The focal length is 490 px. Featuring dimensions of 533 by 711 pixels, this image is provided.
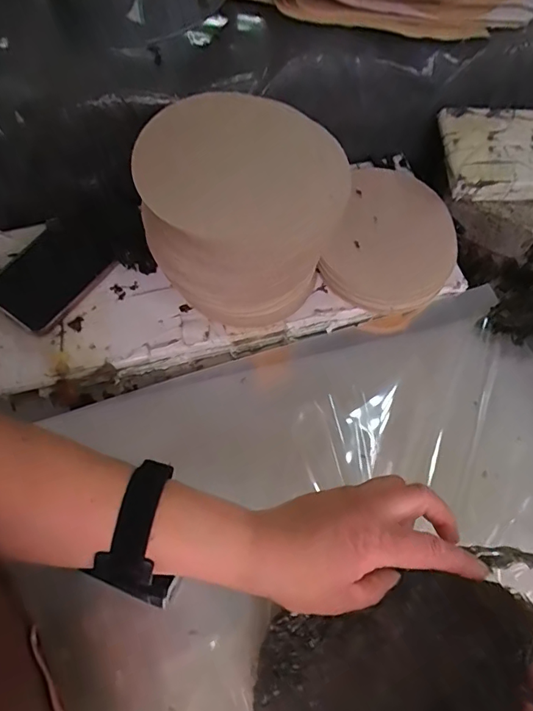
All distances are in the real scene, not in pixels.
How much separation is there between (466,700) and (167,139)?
1.452 ft

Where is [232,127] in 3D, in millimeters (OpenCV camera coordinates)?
(-29, -195, 413)

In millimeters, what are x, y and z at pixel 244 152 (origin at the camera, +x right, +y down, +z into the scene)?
(-20, -181, 432)

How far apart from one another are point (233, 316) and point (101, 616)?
280 millimetres

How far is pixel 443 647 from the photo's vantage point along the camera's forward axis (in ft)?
1.012

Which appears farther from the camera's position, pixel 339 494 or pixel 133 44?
pixel 133 44

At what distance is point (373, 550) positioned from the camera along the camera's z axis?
0.283 meters

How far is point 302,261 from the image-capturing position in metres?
0.388

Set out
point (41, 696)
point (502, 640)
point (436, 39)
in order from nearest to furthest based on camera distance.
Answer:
point (41, 696), point (502, 640), point (436, 39)

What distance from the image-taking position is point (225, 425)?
42.9 cm

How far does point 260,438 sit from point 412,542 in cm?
17.2

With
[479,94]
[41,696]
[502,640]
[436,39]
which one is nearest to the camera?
[41,696]

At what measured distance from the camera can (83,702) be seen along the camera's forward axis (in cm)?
39.5

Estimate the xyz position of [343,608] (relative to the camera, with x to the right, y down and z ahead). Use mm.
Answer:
(46, 153, 294)

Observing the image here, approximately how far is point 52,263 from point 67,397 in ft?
0.450

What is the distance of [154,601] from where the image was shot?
0.338 meters

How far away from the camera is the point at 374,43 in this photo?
0.449 metres

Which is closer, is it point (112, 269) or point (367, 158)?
point (112, 269)

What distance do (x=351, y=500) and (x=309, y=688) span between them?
0.375 feet

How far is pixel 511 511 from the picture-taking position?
1.372 ft

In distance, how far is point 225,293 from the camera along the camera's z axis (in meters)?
0.403

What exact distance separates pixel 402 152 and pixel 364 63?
0.113m

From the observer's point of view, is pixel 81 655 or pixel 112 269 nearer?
pixel 81 655
